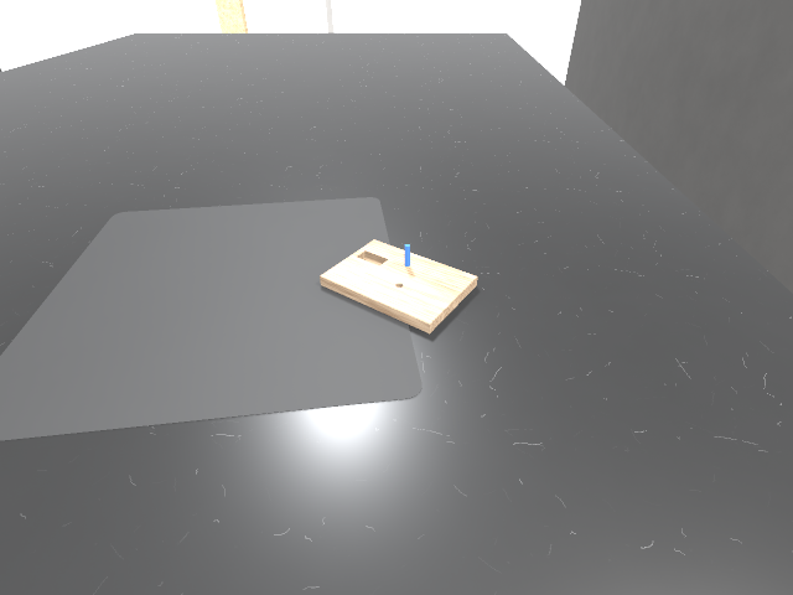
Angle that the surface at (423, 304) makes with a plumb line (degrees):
90
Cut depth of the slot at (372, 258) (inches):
0.2
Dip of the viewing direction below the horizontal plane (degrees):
37
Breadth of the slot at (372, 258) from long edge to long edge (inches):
0.5
